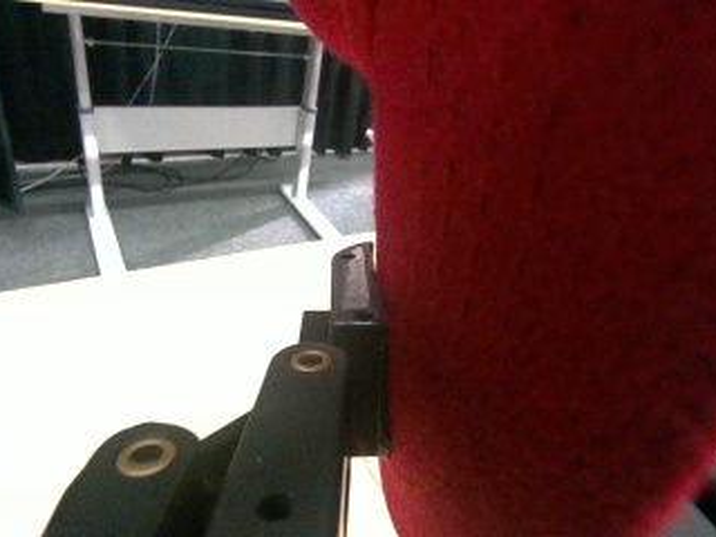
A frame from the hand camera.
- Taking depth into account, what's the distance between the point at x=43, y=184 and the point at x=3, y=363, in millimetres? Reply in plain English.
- Measured in 3D, the distance from the point at x=43, y=184 to the point at x=3, y=363 is 1707 millimetres.
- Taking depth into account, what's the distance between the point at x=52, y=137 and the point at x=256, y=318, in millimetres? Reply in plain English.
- Measured in 3D, the distance from the point at x=52, y=137 to the point at x=256, y=318 is 1772 millimetres.
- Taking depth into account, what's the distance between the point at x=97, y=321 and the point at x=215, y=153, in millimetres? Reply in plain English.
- Measured in 3D, the distance from the point at x=97, y=321 to the point at x=215, y=153 is 1882 millimetres.
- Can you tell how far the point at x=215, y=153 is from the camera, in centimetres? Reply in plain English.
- Along the camera's viewing axis, the point at x=215, y=153 is 214.9 centimetres out.
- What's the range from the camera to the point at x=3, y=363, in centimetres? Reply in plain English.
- Along the camera's viewing axis, the point at x=3, y=363 is 34.6 centimetres out.
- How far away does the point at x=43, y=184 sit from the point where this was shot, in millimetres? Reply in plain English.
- The estimated depth of the point at x=43, y=184 from the camera is 1746 millimetres.
